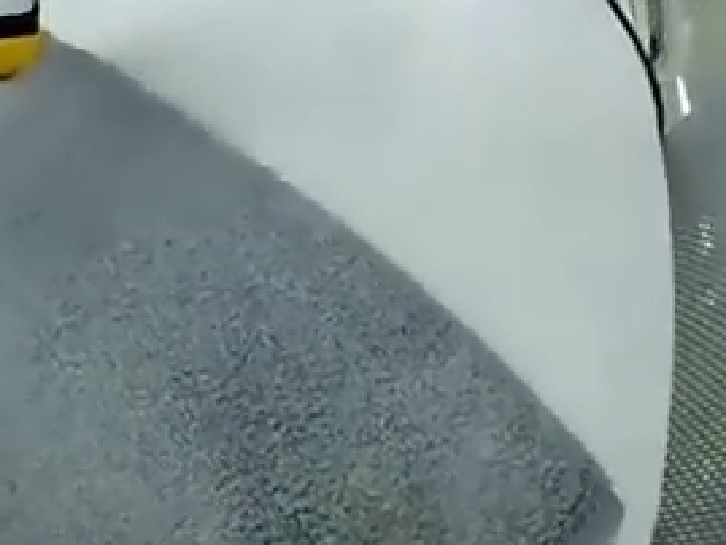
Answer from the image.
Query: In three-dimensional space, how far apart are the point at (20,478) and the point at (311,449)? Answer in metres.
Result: Approx. 0.07 m
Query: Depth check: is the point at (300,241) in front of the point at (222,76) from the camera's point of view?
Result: Yes
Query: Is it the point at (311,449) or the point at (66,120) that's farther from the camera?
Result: The point at (66,120)
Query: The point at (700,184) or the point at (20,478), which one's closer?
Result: The point at (20,478)
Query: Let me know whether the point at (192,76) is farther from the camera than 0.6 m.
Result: No
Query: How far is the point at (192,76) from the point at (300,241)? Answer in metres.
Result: Approx. 0.13 m
